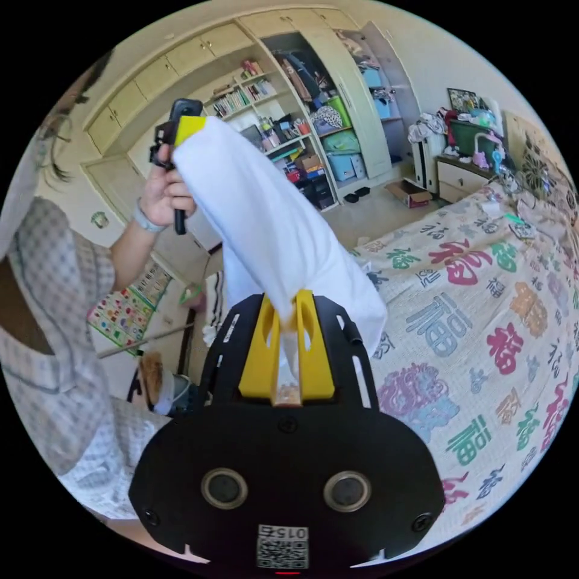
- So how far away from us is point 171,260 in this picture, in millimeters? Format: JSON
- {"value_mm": 1802}
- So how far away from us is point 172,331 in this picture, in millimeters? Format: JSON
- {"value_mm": 1438}
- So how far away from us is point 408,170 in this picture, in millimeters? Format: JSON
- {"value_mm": 1592}
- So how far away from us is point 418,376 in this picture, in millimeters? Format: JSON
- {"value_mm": 291}
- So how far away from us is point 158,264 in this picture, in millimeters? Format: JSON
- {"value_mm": 1581}
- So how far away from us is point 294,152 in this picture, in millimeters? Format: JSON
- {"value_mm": 1475}
